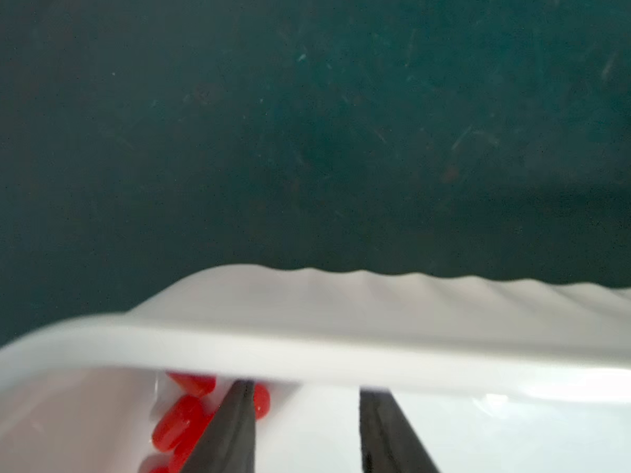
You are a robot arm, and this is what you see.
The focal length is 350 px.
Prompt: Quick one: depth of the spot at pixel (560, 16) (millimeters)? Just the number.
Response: 93

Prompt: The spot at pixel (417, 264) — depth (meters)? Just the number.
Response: 0.111

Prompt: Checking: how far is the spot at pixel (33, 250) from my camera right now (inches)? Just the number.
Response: 4.6

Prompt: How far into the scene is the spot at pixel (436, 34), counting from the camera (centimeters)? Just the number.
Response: 9.6

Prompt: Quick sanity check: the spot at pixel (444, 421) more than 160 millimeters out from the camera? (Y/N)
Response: N.

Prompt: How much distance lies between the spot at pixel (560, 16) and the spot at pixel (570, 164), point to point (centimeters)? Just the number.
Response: 3.9

